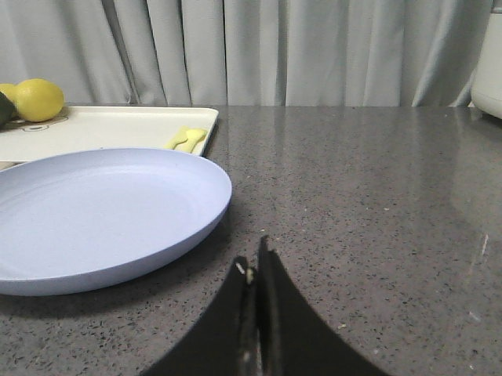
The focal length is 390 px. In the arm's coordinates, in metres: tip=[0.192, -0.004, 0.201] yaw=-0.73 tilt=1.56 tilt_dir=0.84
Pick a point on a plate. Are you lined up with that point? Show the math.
Plate: at (95, 215)
Going straight down, the gripper lands: below the image
Gap right in the image ~ -0.145 m
Gap up in the image ~ 0.211 m
Image right, in the arm's axes = (cos(yaw), sin(yaw)) = (cos(-0.73), sin(-0.73)) = (0.745, -0.667)
Image up, in the arm's axes = (-sin(yaw), cos(yaw)) = (0.667, 0.745)
Move = gap right * image right + gap up * image up = -0.145 * (0.745, -0.667) + 0.211 * (0.667, 0.745) = (0.033, 0.254) m
Goal = tip + move = (0.192, -0.004) + (0.033, 0.254) = (0.225, 0.250) m
Length of the move = sqrt(0.033**2 + 0.254**2) = 0.256 m
Lined up (within 0.02 m)? 0.256 >= 0.02, so no
